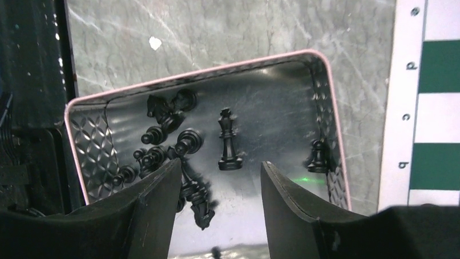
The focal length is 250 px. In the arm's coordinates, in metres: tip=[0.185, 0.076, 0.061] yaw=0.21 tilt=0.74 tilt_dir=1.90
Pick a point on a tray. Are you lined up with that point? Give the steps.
Tray: pixel (273, 88)
Spot straight below the gripper: (228, 151)
Gap right in the picture ≈ 0.035 m
Gap up in the picture ≈ 0.048 m
Picture right, in the arm's axes = (cos(yaw), sin(yaw)) = (cos(0.21), sin(0.21)) = (0.978, 0.208)
Picture up, in the arm's axes = (-sin(yaw), cos(yaw)) = (-0.208, 0.978)
Move = gap right × picture right + gap up × picture up = 0.035 × (0.978, 0.208) + 0.048 × (-0.208, 0.978) = (0.024, 0.054) m
Target = tip + move = (0.185, 0.076) + (0.024, 0.054) = (0.209, 0.130) m
Length of the move = √(0.024² + 0.054²) = 0.059 m
Lined up (within 0.02 m)? 0.059 ≥ 0.02, so no
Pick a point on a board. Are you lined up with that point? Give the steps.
Board: pixel (423, 168)
Spot straight below the gripper: (228, 151)
Gap right in the picture ≈ 0.150 m
Gap up in the picture ≈ -0.014 m
Picture right, in the arm's axes = (cos(yaw), sin(yaw)) = (cos(0.21), sin(0.21)) = (0.978, 0.208)
Picture up, in the arm's axes = (-sin(yaw), cos(yaw)) = (-0.208, 0.978)
Move = gap right × picture right + gap up × picture up = 0.150 × (0.978, 0.208) + (-0.014) × (-0.208, 0.978) = (0.150, 0.018) m
Target = tip + move = (0.185, 0.076) + (0.150, 0.018) = (0.335, 0.094) m
Length of the move = √(0.150² + 0.018²) = 0.151 m
Lined up (within 0.02 m)? 0.151 ≥ 0.02, so no
